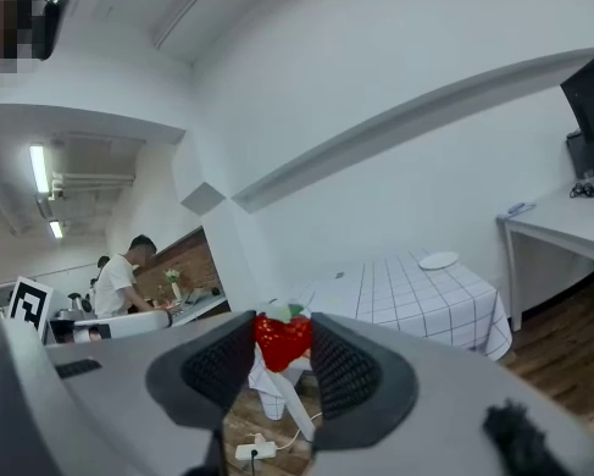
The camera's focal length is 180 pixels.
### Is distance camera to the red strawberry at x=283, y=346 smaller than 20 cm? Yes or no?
Yes

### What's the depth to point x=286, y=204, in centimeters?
Approximately 126.8 cm.

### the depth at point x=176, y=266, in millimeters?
2071 mm from the camera.

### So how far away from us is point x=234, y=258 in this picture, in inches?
It's 52.2 in away.

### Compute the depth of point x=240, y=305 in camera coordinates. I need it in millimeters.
Looks like 1385 mm.

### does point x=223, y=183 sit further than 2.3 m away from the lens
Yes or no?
No

